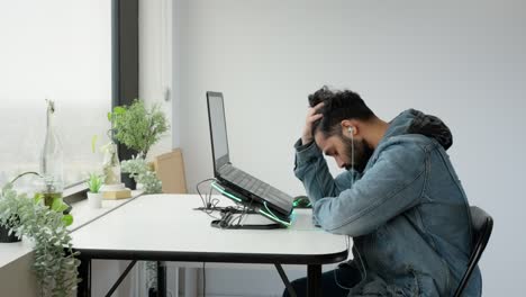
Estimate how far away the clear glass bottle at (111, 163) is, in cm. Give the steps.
Endpoints: (109, 142), (115, 184)
True span ≈ 18.3 cm
Apparent span = √((115 - 109)² + (184 - 142)²) = 42 px
Focal length ≈ 600 px
Distance from the camera = focal length · true span / apparent span = 600 · 18.3 / 42 = 261.4 cm
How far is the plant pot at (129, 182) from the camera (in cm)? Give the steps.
Endpoints: (121, 173), (136, 188)
True span ≈ 11.1 cm
Apparent span = √((136 - 121)² + (188 - 173)²) = 21 px
Distance from the camera = focal length · true span / apparent span = 600 · 11.1 / 21 = 317.1 cm
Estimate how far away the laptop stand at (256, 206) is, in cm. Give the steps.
Endpoints: (211, 185), (291, 221)
True span ≈ 28.5 cm
Apparent span = √((291 - 211)² + (221 - 185)²) = 88 px
Distance from the camera = focal length · true span / apparent span = 600 · 28.5 / 88 = 194.3 cm
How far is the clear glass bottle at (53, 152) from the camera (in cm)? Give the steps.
Endpoints: (49, 99), (51, 205)
True span ≈ 38.2 cm
Apparent span = √((51 - 49)² + (205 - 99)²) = 106 px
Distance from the camera = focal length · true span / apparent span = 600 · 38.2 / 106 = 216.2 cm
